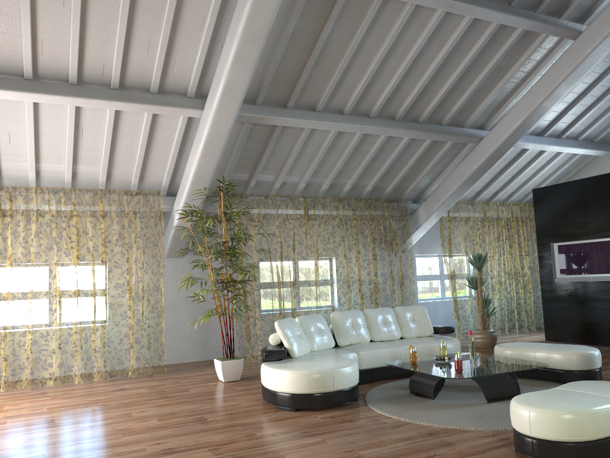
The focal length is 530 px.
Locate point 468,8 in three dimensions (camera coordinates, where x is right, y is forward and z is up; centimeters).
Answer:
(182, 587, 245)

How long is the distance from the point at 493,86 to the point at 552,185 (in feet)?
7.72

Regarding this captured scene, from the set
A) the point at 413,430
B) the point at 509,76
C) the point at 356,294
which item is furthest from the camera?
the point at 356,294

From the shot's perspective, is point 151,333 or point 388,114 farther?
point 151,333

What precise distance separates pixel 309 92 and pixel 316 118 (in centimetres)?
35

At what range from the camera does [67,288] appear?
43.9ft

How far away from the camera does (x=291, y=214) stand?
13.7 metres

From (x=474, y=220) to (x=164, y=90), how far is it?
497 inches

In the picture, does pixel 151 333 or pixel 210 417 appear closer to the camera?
pixel 210 417

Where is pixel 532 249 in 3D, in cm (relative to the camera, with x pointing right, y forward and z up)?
(757, 1760, -68)

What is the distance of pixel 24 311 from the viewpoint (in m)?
13.4

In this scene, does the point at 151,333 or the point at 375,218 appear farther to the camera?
the point at 375,218

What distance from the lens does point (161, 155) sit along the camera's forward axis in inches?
281

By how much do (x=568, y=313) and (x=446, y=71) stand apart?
4488mm

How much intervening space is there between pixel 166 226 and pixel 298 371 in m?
4.35

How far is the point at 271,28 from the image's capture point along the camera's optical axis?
580 centimetres

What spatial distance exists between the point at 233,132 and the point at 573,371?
4910 mm

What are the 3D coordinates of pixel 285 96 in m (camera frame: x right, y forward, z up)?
(-0.25, 6.73, 1.69)

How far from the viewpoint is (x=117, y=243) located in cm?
1350

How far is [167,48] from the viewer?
18.7 ft

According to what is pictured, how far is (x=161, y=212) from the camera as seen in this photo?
44.6 ft

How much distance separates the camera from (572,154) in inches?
384

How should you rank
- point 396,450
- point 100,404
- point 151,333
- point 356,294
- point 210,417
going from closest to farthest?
1. point 396,450
2. point 210,417
3. point 100,404
4. point 151,333
5. point 356,294
